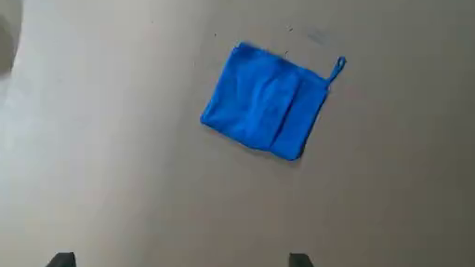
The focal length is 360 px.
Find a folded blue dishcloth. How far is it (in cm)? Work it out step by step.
Pixel: (266, 102)
Endpoints: (224, 67), (318, 113)
Apparent span = √((318 − 224)² + (113 − 67)²) = 105 px
True span ≈ 17.2 cm
Depth = focal length × true span / apparent span = 360 × 17.2 / 105 = 59.0 cm
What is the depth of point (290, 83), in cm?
57.8
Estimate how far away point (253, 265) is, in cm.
63.0
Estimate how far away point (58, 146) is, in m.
0.61
